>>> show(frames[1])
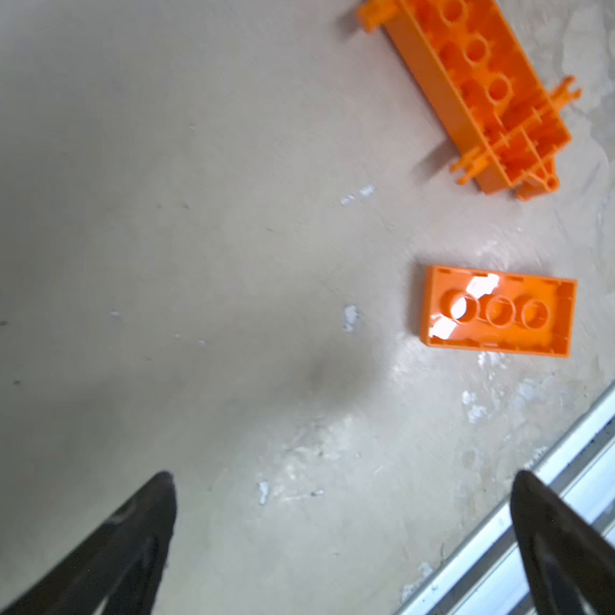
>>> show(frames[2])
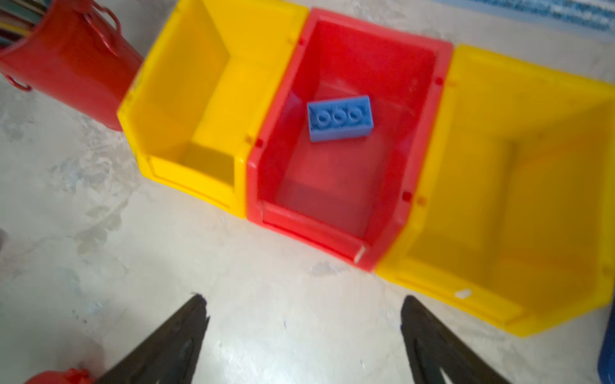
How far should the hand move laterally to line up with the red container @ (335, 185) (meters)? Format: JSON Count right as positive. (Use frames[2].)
{"right_m": 0.036}
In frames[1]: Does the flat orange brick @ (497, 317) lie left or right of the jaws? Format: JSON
{"answer": "right"}
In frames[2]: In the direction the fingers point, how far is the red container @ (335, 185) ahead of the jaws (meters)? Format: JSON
{"answer_m": 0.141}
